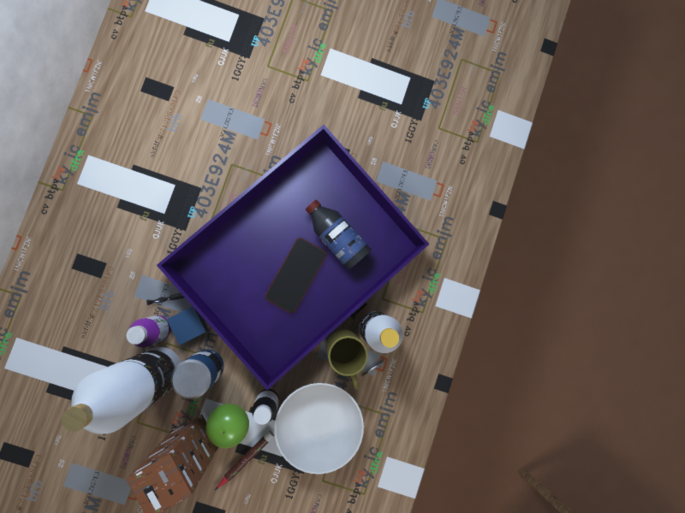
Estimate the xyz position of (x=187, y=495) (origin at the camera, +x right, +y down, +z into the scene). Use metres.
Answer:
(-0.230, 0.354, 0.660)

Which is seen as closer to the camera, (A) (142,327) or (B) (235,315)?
(A) (142,327)

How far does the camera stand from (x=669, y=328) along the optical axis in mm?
1707

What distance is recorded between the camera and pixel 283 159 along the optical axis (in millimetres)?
826

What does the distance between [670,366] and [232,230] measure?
1.742 metres

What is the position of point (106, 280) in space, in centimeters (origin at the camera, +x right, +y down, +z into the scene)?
(-45.7, 4.6, 86.3)

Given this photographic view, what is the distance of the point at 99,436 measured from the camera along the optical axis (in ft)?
2.776

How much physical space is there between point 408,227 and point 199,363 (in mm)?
447

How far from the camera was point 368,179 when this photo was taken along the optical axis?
835 millimetres

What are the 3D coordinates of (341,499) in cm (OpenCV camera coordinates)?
(-0.3, 47.6, 87.1)

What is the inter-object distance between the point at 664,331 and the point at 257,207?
5.470 ft

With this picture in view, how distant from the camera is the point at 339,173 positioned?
2.969 ft

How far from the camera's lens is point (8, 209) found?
813mm

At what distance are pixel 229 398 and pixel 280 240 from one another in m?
0.322

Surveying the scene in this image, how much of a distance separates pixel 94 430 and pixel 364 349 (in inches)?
16.79

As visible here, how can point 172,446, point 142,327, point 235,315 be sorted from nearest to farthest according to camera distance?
point 172,446, point 142,327, point 235,315

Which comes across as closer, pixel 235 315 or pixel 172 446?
pixel 172 446

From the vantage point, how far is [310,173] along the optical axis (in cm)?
90.1

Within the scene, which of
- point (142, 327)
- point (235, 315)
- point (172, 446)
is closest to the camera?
point (172, 446)

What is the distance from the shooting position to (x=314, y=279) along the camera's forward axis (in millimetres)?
889

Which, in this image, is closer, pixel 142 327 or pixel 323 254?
pixel 142 327

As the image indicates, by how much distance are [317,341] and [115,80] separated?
0.652m

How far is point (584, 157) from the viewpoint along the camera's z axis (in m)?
1.722
